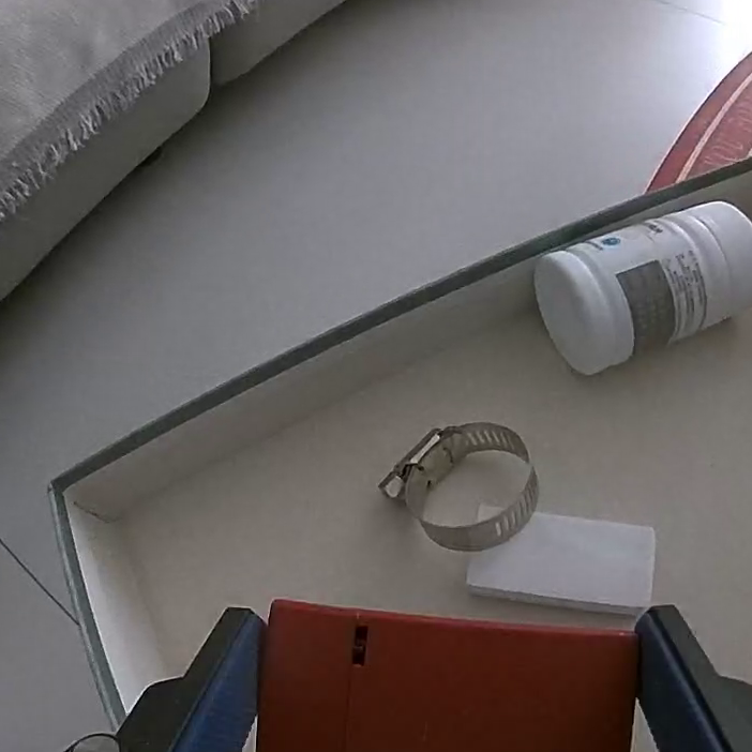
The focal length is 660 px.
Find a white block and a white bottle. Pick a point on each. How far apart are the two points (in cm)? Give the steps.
White block: at (581, 564), depth ≈ 17.1 cm
White bottle: at (652, 283), depth ≈ 18.0 cm
Difference in the image plane ≈ 8.2 cm
Depth difference = 18.0 - 17.1 = 0.9 cm
Straight-line distance = √(difference in the image plane² + depth difference²) = √(8.2² + 0.9²) = 8.2 cm
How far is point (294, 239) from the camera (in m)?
0.83
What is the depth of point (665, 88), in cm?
96.5
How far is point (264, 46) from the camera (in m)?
0.77
